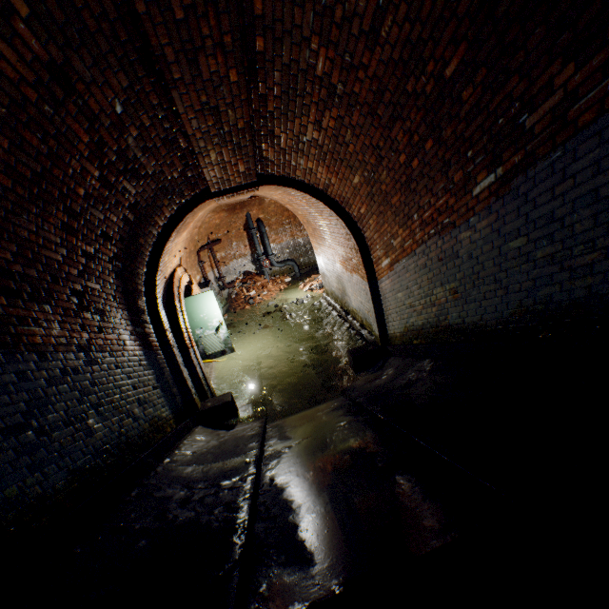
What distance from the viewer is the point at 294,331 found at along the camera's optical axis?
420 inches

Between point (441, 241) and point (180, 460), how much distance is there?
4.63 meters

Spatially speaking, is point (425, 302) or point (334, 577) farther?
point (425, 302)

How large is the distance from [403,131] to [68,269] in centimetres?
418

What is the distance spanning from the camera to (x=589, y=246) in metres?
2.31

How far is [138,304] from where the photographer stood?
17.1 feet

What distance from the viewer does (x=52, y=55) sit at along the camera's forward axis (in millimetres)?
2398

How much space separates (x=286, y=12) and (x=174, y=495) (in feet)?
16.1

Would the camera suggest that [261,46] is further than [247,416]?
No

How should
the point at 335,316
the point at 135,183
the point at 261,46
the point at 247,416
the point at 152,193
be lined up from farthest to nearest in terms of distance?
1. the point at 335,316
2. the point at 247,416
3. the point at 152,193
4. the point at 135,183
5. the point at 261,46

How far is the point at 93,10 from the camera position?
2.35 m

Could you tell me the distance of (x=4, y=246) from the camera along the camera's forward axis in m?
2.65

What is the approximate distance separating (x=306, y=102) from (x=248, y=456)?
183 inches

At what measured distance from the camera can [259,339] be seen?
1080 centimetres

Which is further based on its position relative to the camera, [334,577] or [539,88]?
[539,88]

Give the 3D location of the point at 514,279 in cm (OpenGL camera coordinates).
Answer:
(211, 25, -307)

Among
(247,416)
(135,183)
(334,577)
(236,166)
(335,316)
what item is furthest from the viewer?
(335,316)

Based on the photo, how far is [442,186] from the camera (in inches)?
140

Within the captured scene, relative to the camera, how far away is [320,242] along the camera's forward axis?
988cm

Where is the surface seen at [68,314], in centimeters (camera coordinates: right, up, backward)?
(-262, -11, -337)

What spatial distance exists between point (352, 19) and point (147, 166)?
2870 mm

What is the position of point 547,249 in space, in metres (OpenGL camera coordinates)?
(2.10, 0.47, -2.63)

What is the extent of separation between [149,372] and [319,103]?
15.5 feet
